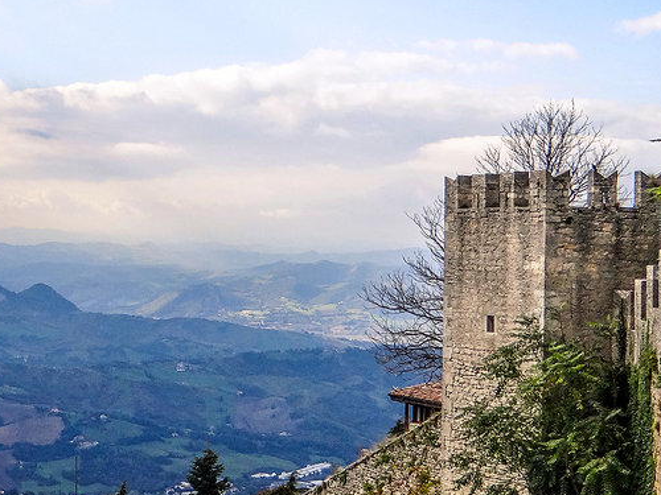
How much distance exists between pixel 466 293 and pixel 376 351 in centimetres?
1656

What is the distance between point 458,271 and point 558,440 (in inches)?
147

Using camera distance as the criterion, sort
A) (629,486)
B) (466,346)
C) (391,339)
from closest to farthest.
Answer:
1. (629,486)
2. (466,346)
3. (391,339)

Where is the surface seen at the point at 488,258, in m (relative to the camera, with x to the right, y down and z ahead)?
(2.80, 0.19, 16.40)

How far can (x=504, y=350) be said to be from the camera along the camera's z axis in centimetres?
1569

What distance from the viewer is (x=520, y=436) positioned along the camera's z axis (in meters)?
15.2

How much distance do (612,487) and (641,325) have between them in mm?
2523

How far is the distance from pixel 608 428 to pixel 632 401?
558 millimetres

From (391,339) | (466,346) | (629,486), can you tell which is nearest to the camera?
(629,486)

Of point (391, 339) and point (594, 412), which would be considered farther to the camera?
point (391, 339)

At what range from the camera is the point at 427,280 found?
3070 centimetres

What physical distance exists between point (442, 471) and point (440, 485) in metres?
0.36

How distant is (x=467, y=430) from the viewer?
16.5m

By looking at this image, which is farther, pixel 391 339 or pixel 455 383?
pixel 391 339

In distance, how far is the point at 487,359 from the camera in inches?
639

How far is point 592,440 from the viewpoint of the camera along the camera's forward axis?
1438 cm

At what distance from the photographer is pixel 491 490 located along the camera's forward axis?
1554cm

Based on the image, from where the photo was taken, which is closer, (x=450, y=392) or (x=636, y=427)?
(x=636, y=427)

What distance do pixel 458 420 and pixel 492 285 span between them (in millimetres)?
2607

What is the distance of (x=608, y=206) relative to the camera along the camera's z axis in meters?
15.5

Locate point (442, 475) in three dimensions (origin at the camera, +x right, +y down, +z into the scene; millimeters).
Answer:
(2136, 4356, 17607)

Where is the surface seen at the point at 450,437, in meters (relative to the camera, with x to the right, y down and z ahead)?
(2.22, 3.52, 17.12)

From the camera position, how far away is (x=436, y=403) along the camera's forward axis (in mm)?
26852
